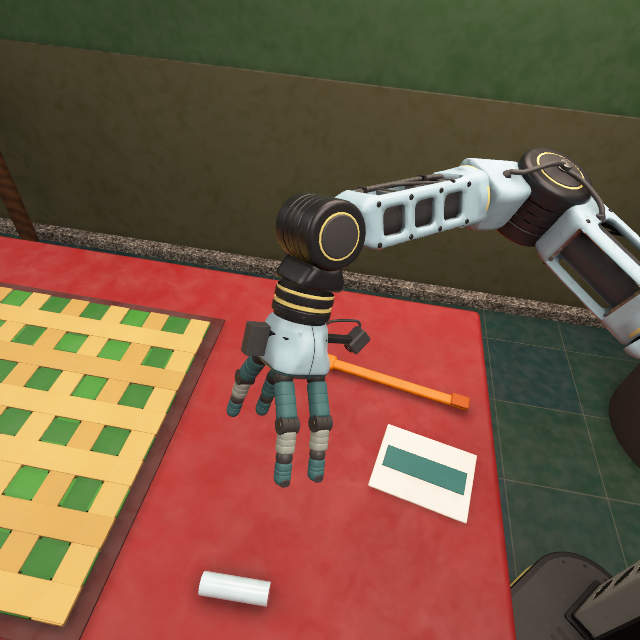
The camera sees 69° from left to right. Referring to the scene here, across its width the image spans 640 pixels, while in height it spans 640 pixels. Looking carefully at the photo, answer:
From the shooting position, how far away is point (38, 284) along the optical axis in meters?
0.909

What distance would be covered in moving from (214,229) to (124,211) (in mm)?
422

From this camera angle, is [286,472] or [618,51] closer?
[286,472]

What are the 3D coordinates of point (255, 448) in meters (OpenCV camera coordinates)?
(-0.096, 0.191, 0.686)

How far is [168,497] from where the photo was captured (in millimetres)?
626

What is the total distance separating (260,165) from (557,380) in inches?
56.69

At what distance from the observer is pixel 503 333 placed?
77.47 inches

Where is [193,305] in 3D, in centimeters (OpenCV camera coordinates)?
(-24.5, -2.8, 89.4)

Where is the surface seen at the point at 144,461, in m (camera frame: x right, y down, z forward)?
(-0.250, 0.201, 0.656)

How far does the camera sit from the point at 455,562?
58.9cm

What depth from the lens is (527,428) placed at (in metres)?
1.633

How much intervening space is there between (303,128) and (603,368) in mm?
1512

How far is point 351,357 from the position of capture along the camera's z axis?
825 mm

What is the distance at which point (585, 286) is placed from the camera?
196.2 centimetres

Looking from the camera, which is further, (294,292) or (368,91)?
(368,91)

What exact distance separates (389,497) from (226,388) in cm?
30.8

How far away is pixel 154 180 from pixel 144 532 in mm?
1689

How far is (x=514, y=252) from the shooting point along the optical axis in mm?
1907

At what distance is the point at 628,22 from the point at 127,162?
71.17 inches

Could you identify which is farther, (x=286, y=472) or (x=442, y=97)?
(x=442, y=97)

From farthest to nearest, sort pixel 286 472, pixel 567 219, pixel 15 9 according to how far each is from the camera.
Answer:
1. pixel 15 9
2. pixel 567 219
3. pixel 286 472

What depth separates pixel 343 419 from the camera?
73.1 centimetres

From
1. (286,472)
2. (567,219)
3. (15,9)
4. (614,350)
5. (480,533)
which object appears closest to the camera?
(286,472)
